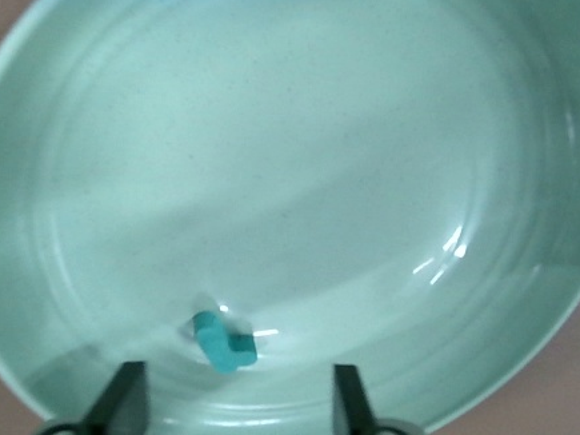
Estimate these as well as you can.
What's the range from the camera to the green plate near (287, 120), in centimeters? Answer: 14.9 cm
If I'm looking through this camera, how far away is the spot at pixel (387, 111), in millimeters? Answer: 155 mm
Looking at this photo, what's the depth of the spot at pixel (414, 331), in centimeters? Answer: 20.3 cm
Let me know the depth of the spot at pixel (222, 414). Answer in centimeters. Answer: 19.8 cm
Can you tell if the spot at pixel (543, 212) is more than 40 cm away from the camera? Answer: no
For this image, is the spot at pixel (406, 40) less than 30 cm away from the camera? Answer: yes
